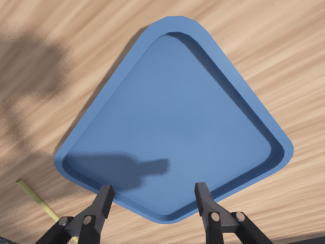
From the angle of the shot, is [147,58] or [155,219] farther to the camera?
[155,219]

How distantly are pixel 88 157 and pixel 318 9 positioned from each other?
20.9 centimetres

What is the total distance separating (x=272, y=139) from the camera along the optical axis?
4.81 inches

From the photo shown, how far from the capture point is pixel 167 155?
0.439ft

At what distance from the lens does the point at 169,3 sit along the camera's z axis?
80mm

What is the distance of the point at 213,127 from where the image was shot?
117 mm

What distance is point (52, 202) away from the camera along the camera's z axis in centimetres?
18.2

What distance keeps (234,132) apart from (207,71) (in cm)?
6.1

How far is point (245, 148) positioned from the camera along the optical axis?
0.128 meters

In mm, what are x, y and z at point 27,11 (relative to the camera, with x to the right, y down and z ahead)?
(-85, -70, 83)

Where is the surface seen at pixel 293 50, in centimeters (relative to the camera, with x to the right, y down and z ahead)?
(9.0, -4.9, 9.1)

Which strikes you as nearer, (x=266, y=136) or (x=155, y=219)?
(x=266, y=136)

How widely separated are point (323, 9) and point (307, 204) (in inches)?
8.65

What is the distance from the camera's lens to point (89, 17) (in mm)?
84

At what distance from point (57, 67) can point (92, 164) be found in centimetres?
9.5

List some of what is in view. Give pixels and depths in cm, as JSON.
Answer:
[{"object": "tray", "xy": [174, 127], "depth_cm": 11.8}]

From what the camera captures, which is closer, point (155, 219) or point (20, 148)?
point (20, 148)

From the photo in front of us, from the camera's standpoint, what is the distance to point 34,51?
0.094m
